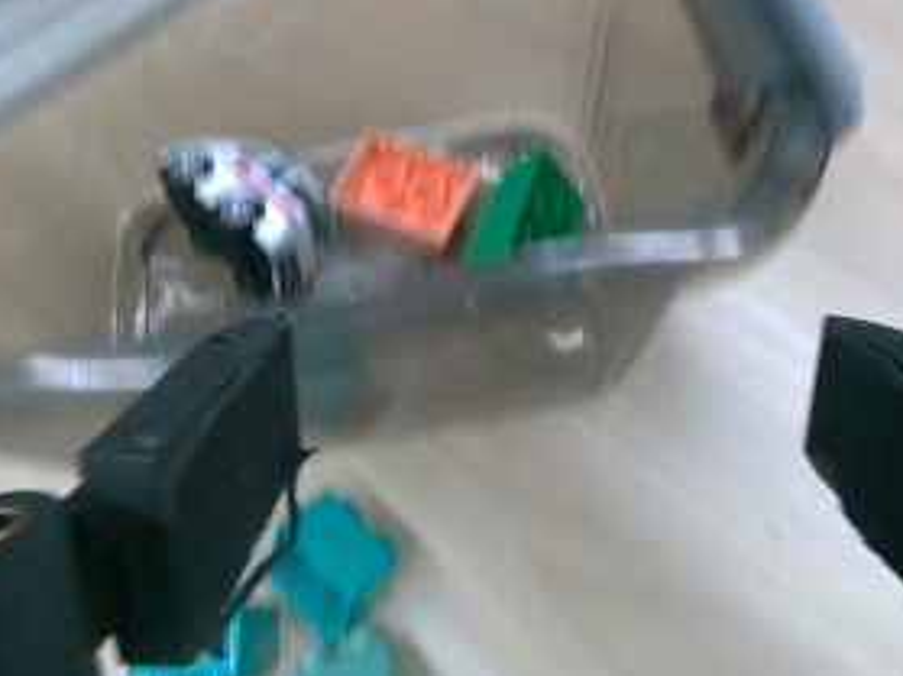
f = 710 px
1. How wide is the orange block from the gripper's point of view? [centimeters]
Roughly 4.9 cm
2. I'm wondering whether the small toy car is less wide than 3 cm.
No
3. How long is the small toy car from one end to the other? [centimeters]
Roughly 6.5 cm
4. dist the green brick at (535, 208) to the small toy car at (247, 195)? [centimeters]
Roughly 9.9 cm
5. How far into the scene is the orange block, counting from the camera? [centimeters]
Roughly 26.0 cm
